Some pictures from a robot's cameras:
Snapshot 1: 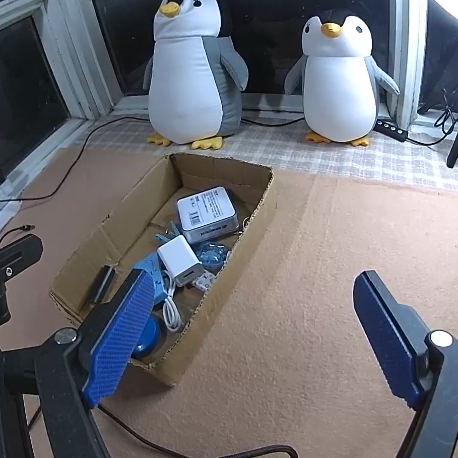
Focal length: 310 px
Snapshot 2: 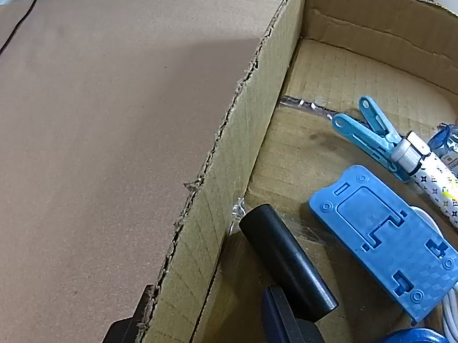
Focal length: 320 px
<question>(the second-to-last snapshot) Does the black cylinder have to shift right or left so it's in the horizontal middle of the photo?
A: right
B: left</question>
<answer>A</answer>
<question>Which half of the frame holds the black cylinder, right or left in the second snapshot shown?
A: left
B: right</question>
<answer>B</answer>
